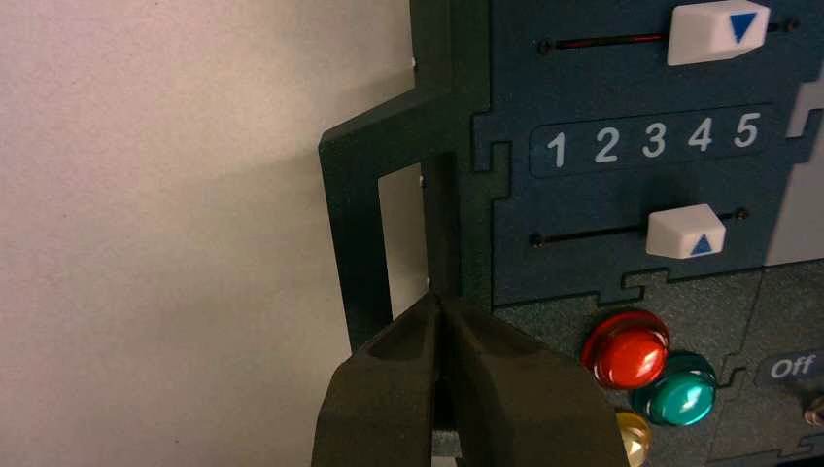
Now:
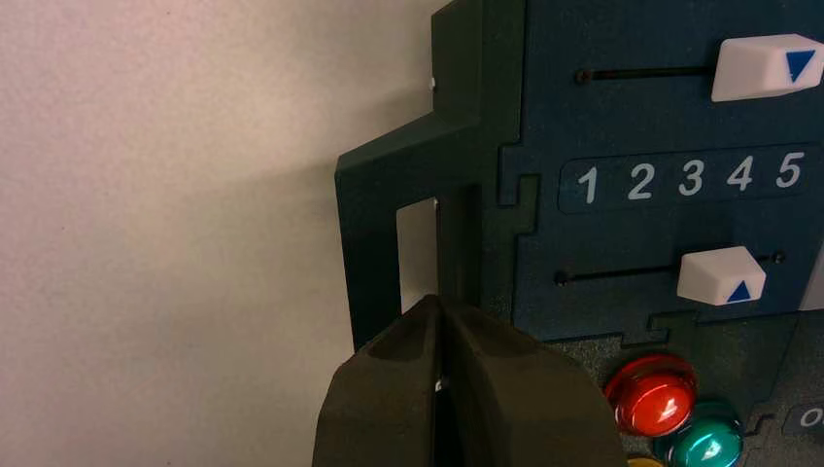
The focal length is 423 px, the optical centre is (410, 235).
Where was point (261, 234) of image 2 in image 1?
[256, 216]
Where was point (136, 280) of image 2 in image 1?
[137, 264]
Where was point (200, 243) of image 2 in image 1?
[197, 226]
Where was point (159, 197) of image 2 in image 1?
[157, 182]
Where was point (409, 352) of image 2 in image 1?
on the gripper
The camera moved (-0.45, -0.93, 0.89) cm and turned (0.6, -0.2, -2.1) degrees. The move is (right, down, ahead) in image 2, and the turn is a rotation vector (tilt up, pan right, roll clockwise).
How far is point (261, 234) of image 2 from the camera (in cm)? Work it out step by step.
Same point in image 1: (256, 216)
Lens distortion: small
Without the rotation = (256, 216) rotated by (-0.6, 0.2, 2.1) degrees = (258, 215)
Parallax in y = 215 − 234 = -19 px
Pixels from centre = 215 − 235 = -20 px
Depth = (focal length × move down − pixels from centre × move ahead) ÷ parallax = (423 × (-0.93) − (-20) × 0.89) ÷ (-19) = (-393.39 − (-17.8)) ÷ (-19) = -375.59 ÷ (-19) = 19.8 cm
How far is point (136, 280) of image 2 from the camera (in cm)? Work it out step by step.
Same point in image 1: (137, 264)
Lens distortion: small
Without the rotation = (137, 264) rotated by (-0.6, 0.2, 2.1) degrees = (138, 258)
Parallax in y = 258 − 280 = -22 px
Pixels from centre = 258 − 235 = 23 px
Depth = (focal length × move down − pixels from centre × move ahead) ÷ parallax = (423 × (-0.93) − 23 × 0.89) ÷ (-22) = (-393.39 − 20.47) ÷ (-22) = -413.86 ÷ (-22) = 18.8 cm
